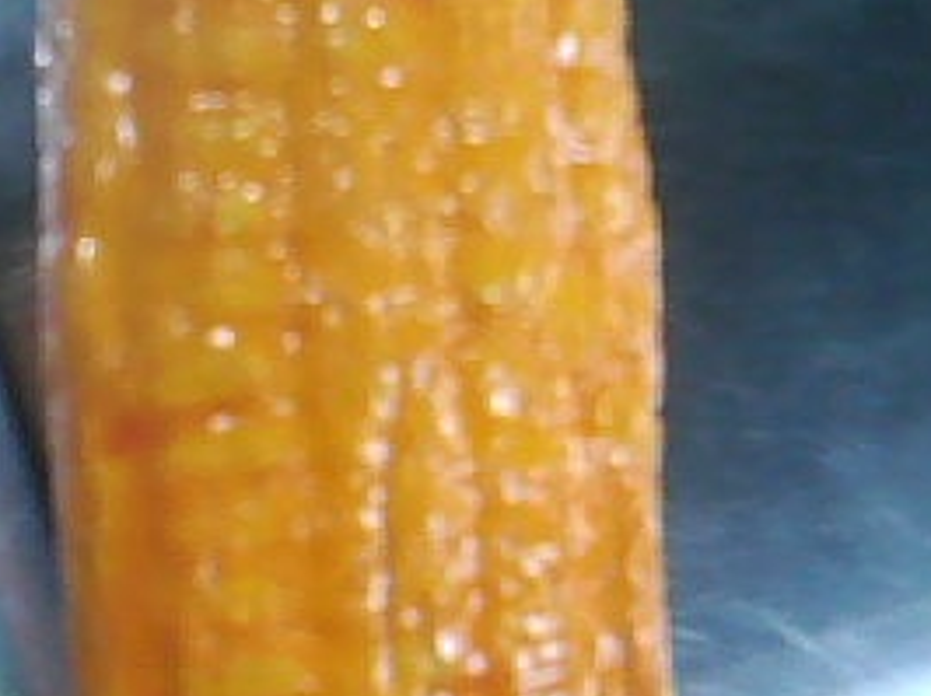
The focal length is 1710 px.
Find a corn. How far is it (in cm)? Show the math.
Position in the image: (372, 624)
Edge pixels: (68, 565), (658, 538)
Size in the image = √((658 - 68)² + (565 - 538)²) = 591 px
True size ≈ 3.3 cm
Depth = focal length · true size / size in the image = 1710 · 3.3 / 591 = 9.5 cm
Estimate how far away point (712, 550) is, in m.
0.18
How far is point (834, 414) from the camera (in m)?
0.19
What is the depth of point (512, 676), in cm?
9.0
